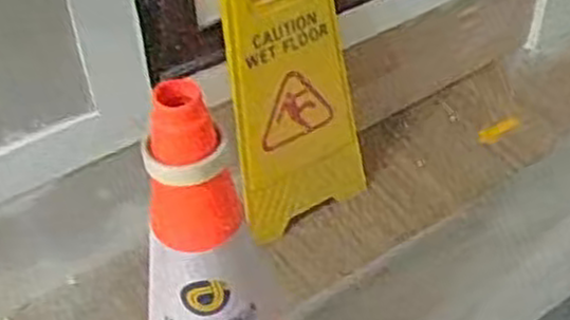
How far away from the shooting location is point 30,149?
1.523 metres

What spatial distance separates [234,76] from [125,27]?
0.227 metres

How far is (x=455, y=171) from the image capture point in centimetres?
198.8

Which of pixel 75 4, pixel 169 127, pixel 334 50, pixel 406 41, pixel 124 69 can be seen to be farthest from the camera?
pixel 406 41

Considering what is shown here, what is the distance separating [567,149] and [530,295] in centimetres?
49.3

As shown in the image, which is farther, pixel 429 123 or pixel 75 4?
pixel 429 123

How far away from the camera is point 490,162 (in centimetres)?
202.5

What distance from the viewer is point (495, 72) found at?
7.328 ft

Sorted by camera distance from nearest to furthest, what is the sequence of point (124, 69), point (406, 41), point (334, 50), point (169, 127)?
point (169, 127) → point (124, 69) → point (334, 50) → point (406, 41)

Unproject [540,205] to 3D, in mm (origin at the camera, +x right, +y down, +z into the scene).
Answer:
(590, 105, 1877)

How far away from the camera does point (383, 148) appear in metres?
2.050

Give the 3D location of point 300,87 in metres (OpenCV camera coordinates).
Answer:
(0.032, -0.146, 1.672)

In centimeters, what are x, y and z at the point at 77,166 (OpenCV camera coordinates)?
(-38.7, 1.2, 160.6)

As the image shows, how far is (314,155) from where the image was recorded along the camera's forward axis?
1783 mm

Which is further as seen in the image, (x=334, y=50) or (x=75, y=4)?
(x=334, y=50)

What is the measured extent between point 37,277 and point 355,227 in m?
0.719

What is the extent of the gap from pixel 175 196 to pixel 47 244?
0.841m

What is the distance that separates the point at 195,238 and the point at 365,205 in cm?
104.3

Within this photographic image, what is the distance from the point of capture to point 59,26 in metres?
1.392

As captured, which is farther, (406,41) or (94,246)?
(406,41)

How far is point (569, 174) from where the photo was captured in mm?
1957

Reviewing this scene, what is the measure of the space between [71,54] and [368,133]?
0.842 m

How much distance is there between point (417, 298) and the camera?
1.665 meters
